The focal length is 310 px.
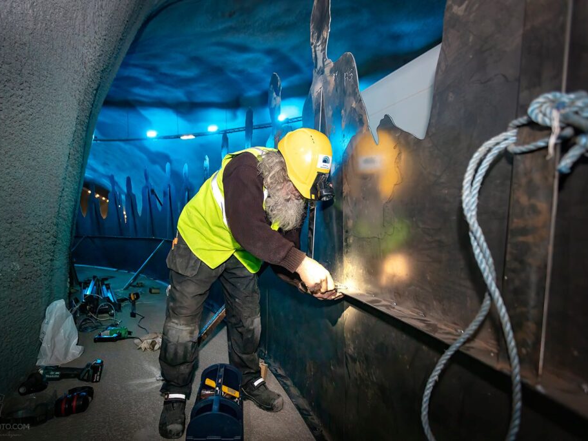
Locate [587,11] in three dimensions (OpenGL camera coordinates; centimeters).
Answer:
(62, 44, -68)

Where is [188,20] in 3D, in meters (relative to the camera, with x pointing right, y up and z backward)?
(-1.30, 2.47, -3.81)

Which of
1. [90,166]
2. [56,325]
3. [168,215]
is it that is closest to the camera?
[56,325]

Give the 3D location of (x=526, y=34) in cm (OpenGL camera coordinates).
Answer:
(59, 47, -81)

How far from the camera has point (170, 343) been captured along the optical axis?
2062mm

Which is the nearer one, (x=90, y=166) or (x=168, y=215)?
(x=168, y=215)

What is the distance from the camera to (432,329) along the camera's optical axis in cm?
109

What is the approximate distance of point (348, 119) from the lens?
5.61ft

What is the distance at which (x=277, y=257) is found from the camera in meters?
1.60

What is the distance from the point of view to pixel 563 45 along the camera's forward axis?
716 millimetres

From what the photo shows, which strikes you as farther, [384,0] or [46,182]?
[384,0]

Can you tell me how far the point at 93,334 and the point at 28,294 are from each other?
1.43 m

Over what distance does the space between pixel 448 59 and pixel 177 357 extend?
2.22 metres

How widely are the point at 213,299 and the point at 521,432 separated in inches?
155

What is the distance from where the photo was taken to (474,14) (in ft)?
3.20

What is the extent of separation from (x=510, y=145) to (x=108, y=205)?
31.0 ft

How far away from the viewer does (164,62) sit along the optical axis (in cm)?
461

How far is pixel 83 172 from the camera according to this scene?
10.9 feet

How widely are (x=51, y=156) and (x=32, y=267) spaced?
870mm

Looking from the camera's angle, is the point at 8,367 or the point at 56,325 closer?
the point at 8,367

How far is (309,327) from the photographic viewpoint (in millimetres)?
2157

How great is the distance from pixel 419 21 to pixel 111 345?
5186mm

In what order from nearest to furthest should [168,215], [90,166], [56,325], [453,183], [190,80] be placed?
[453,183] < [56,325] < [190,80] < [168,215] < [90,166]
